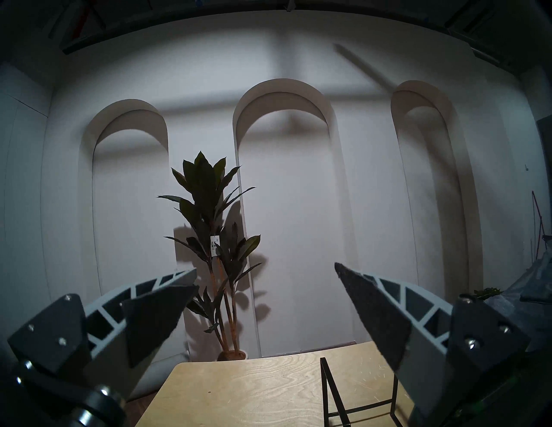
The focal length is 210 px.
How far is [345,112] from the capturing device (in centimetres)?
157.2

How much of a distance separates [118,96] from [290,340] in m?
2.422

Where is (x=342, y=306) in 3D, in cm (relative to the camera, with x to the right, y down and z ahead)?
(58.8, 77.6, 166.1)

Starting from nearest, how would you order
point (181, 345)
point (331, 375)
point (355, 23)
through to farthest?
point (331, 375), point (181, 345), point (355, 23)

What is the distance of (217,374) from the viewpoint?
41.9 cm

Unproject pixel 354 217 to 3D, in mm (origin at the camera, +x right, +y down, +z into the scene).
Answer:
(612, 42, 1519)

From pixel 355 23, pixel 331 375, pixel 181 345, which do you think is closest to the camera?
pixel 331 375

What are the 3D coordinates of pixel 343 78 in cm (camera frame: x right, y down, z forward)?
(59.1, -109.2, 159.5)

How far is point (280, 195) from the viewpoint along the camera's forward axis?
1.695m

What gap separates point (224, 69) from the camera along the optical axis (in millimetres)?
1541

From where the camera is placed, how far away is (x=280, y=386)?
0.367m

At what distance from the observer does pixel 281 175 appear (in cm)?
170.7

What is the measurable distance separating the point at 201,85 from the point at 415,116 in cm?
194.7

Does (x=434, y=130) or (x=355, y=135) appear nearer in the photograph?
(x=355, y=135)

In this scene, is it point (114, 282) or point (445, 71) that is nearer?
point (114, 282)

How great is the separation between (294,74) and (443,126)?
5.186 feet

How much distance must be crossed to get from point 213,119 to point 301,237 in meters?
1.129

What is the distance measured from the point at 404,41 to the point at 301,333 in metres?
2.870

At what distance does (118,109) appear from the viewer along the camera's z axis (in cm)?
155.6

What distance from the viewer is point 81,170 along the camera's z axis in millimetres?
1456

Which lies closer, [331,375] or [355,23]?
[331,375]

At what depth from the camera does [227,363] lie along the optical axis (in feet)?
1.505

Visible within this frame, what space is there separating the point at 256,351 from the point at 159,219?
48.35 inches
